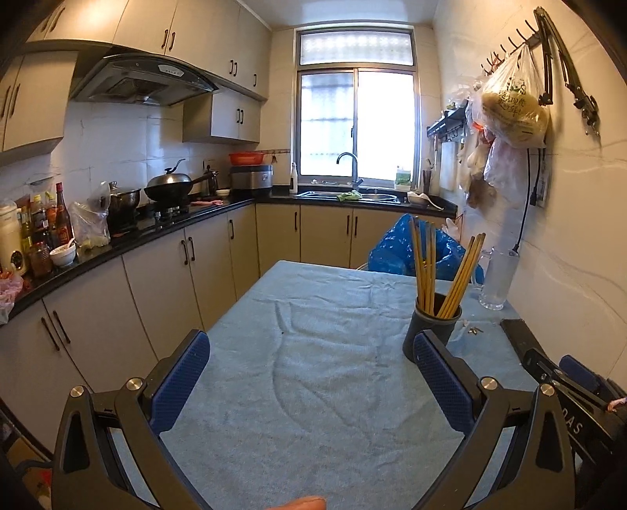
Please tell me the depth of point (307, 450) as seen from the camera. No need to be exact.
Maybe 9 in.
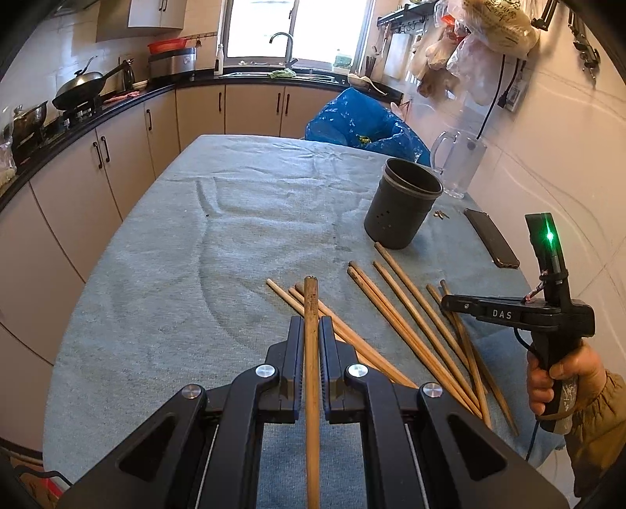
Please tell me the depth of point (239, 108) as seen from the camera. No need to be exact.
Maybe 48 in.
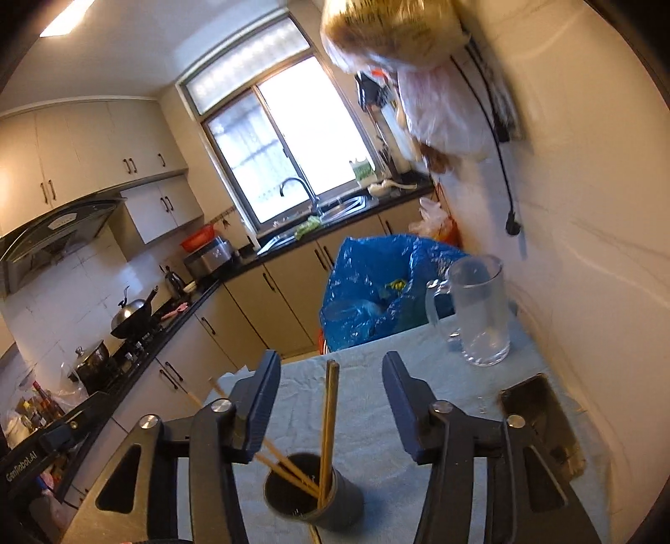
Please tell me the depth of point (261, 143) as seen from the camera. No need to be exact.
Maybe 70 in.
